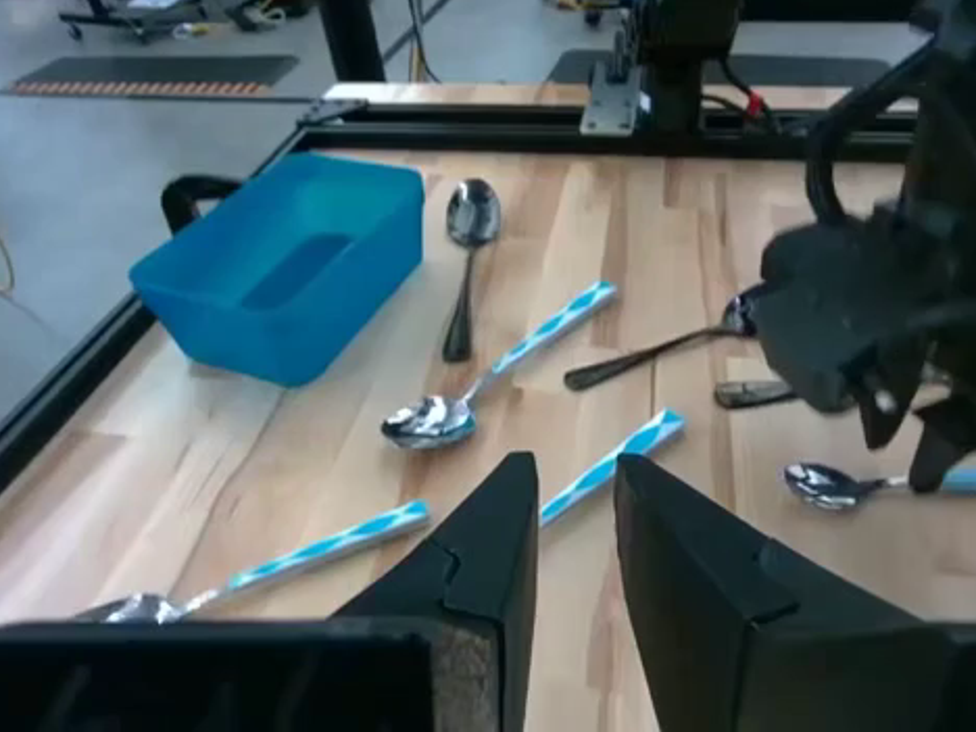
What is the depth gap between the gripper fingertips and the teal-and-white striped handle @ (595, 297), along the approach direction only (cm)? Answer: Around 35.9cm to go.
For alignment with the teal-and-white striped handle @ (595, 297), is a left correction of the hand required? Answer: No.
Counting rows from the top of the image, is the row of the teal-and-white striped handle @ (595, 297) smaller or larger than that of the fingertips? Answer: The row number is smaller for the teal-and-white striped handle @ (595, 297).
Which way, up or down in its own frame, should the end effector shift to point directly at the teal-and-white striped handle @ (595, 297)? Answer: The gripper should go down.
